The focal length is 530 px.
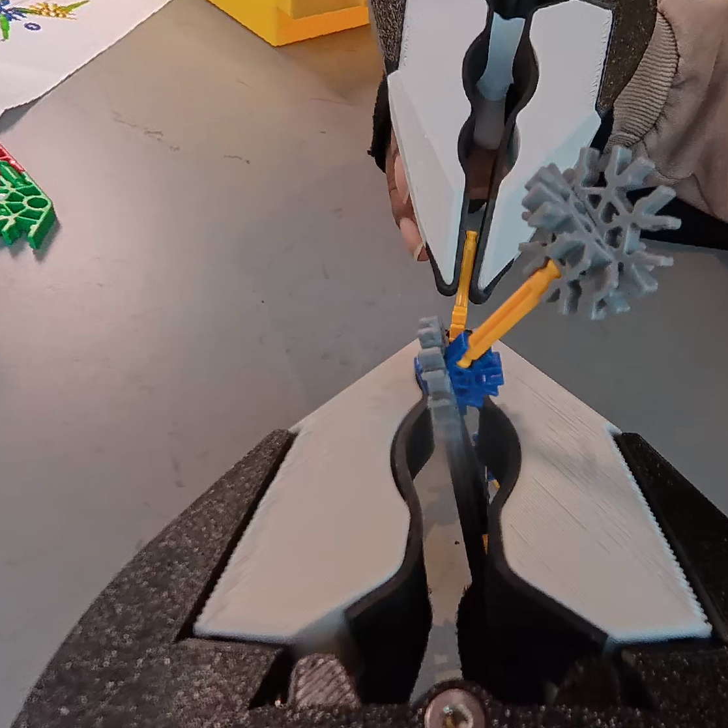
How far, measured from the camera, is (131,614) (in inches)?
2.81

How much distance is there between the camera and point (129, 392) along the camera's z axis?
0.199m

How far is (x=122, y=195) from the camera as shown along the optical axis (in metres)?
0.256

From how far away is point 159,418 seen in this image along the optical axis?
0.195m

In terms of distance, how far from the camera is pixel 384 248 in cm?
26.5

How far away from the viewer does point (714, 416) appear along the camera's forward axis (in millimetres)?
233

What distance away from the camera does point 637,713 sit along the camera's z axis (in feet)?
0.151
